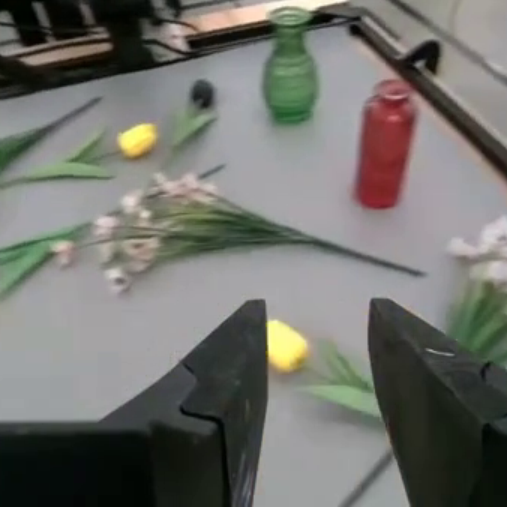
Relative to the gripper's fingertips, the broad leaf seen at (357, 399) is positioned 0.056 meters right, 0.194 meters down and 0.213 meters forward.
